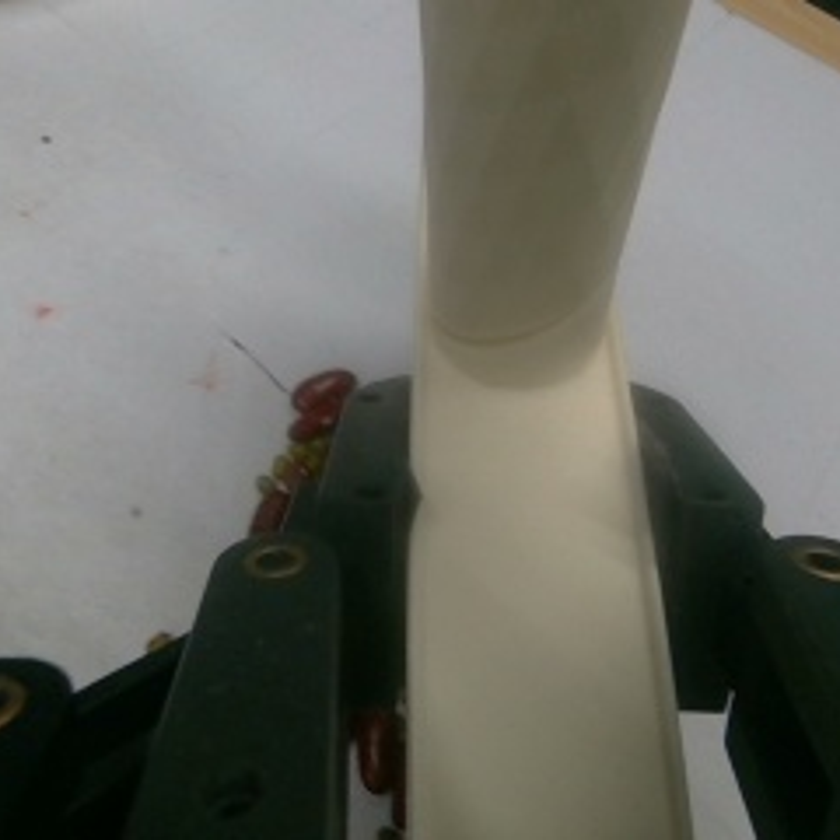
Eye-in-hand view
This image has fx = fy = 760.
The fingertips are 63 mm off the work surface.
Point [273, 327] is 0 mm above the work surface.
